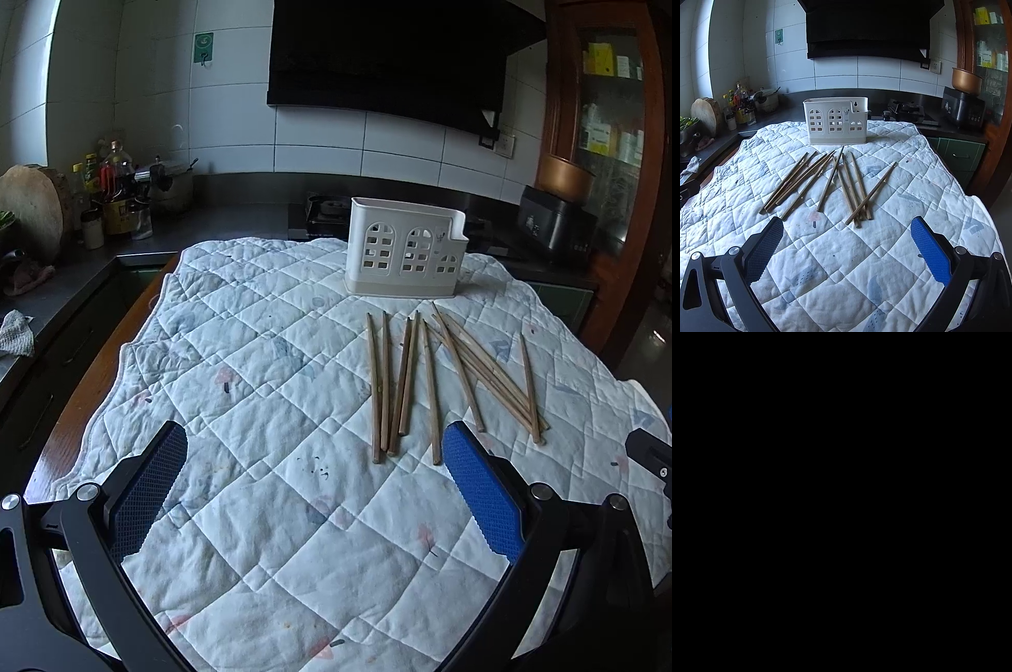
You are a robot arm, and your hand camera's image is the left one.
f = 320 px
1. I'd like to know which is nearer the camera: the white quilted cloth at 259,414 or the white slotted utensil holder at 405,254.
the white quilted cloth
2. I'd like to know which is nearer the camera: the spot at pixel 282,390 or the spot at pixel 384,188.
the spot at pixel 282,390
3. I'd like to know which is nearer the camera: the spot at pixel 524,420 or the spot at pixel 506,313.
the spot at pixel 524,420
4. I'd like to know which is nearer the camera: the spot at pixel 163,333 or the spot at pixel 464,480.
the spot at pixel 464,480
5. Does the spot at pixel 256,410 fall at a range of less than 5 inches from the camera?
nope
